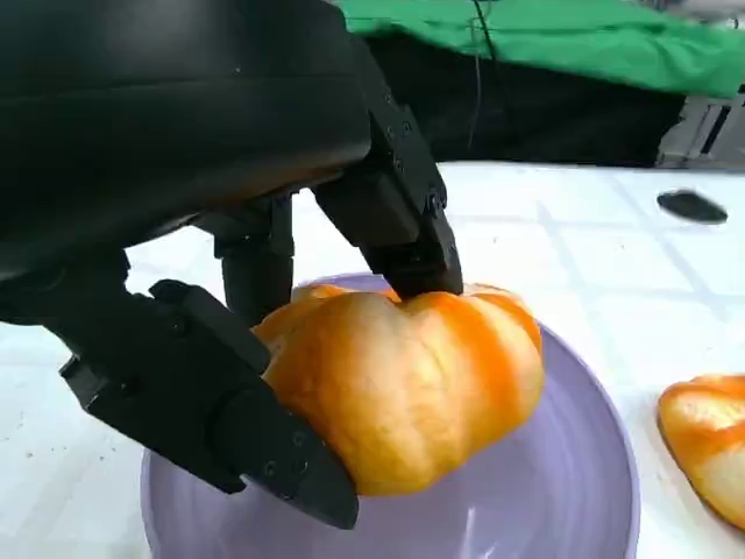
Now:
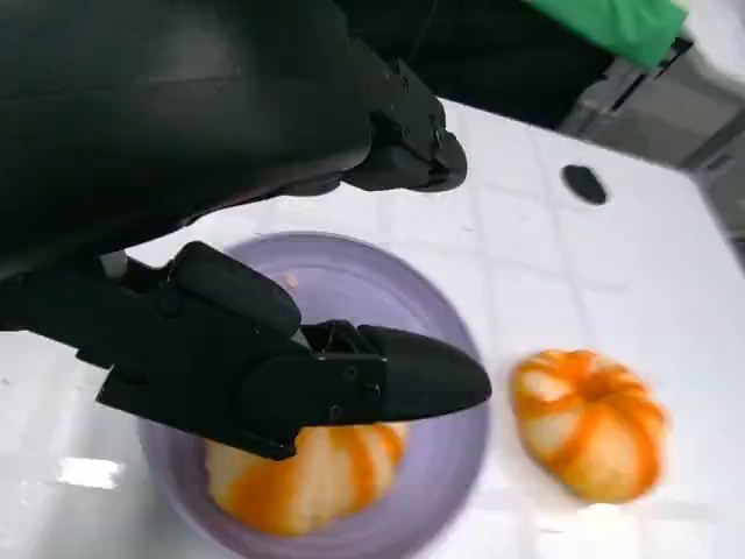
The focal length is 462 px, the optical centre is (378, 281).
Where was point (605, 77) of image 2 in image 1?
[681, 119]
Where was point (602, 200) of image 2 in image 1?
[719, 218]
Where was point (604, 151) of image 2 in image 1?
[705, 176]
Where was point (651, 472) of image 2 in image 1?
out of view
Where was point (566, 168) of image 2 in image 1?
[660, 197]
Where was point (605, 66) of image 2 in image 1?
[677, 109]
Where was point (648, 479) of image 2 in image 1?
out of view
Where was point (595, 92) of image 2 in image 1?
[675, 138]
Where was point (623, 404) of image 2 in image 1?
out of view
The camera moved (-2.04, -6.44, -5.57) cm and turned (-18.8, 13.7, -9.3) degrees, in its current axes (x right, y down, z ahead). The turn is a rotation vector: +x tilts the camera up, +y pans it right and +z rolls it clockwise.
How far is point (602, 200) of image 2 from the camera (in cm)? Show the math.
Same point in image 1: (719, 218)
Lens distortion: small
Without the rotation = (719, 218) rotated by (18.8, -13.7, 9.3) degrees = (607, 118)
Shift in y = 118 - 200 = -82 px
Pixels from centre = 118 - 281 = -163 px
Depth = (focal length · move down - pixels from centre · move ahead) / shift = (462 · (-6.44) - (-163) · (-5.57)) / (-82) = (-2975.28 - 907.91) / (-82) = -3883.19 / (-82) = 47.4 cm
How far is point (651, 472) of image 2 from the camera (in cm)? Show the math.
Same point in image 1: out of view, so can't triangulate
Depth ≈ 26.7 cm
